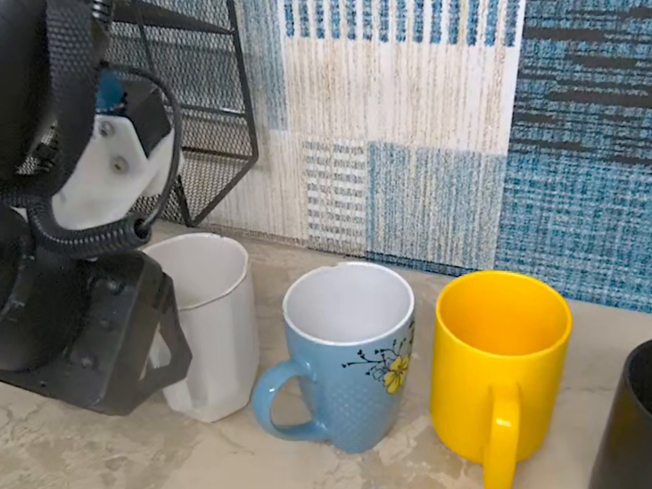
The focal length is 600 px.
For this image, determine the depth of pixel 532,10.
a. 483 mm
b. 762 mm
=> a. 483 mm
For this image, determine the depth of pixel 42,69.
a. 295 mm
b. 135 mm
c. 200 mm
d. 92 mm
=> c. 200 mm
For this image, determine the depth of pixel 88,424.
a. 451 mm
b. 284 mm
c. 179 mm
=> a. 451 mm
